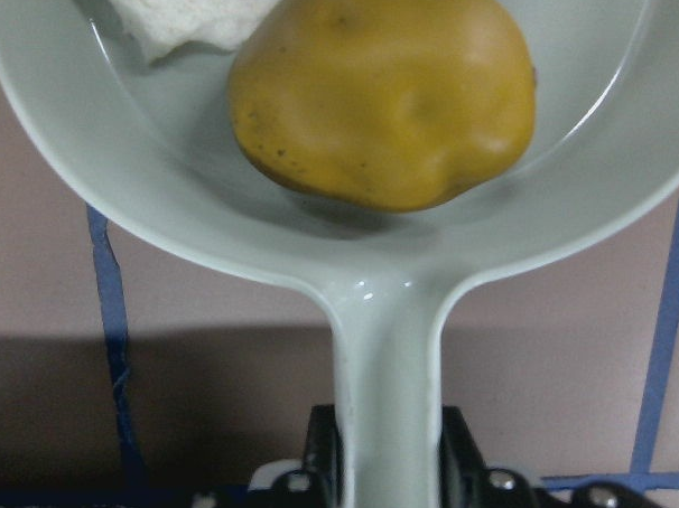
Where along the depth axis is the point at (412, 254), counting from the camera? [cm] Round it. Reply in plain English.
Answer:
The estimated depth of the point at (412, 254) from the camera is 16 centimeters.
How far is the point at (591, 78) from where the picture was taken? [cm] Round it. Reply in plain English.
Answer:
The point at (591, 78) has a depth from the camera of 19 centimeters.
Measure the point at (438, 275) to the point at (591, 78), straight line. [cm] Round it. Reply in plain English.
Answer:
The Euclidean distance from the point at (438, 275) to the point at (591, 78) measures 10 centimeters.
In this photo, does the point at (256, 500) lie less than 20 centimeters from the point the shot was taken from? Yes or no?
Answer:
yes
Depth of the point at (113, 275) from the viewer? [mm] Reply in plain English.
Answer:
The distance between the lens and the point at (113, 275) is 219 millimeters.
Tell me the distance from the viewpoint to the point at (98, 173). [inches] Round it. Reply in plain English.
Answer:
The z-distance from the camera to the point at (98, 173) is 6 inches.
